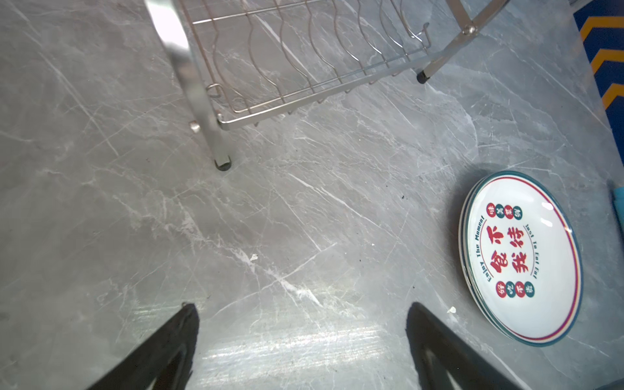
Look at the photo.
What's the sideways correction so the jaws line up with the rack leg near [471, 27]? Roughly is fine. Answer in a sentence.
Relative to the jaws, the side-to-side position of the rack leg near [471, 27] is 19 cm to the right.
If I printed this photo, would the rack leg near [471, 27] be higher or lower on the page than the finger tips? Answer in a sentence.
In the photo, the rack leg near [471, 27] appears higher than the finger tips.
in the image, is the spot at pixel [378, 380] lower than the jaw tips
Yes.
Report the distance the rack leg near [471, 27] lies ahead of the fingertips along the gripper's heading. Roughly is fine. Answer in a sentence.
The approach-axis offset between the TCP and the rack leg near [471, 27] is 23 cm.
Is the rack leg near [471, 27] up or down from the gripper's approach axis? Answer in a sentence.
For pointing at the rack leg near [471, 27], the required vertical shift in the gripper frame is up.
